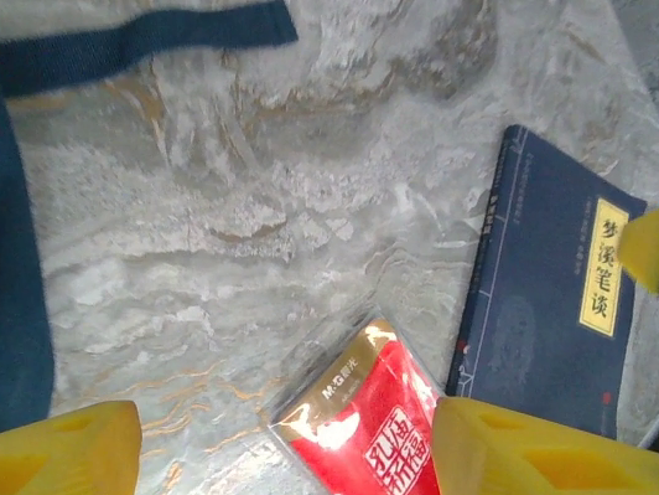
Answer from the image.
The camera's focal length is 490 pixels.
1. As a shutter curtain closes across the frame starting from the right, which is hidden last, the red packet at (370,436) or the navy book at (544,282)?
The red packet
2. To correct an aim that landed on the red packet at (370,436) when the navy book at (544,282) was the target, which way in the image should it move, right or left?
Right
